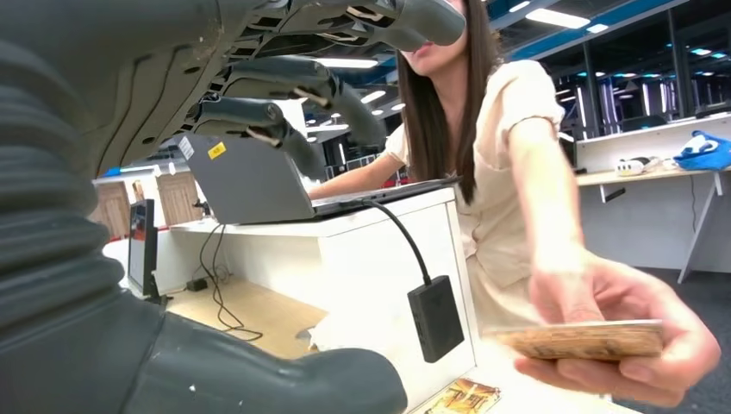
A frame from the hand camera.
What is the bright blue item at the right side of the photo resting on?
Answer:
A long desk or counter
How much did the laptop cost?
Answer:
I can't tell the laptop's price from the photo.
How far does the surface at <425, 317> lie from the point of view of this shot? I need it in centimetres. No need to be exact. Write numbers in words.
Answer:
thirty-four centimetres
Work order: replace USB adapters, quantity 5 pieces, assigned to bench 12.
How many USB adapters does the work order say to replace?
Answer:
5 pieces
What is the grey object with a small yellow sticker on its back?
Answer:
It is an open laptop.
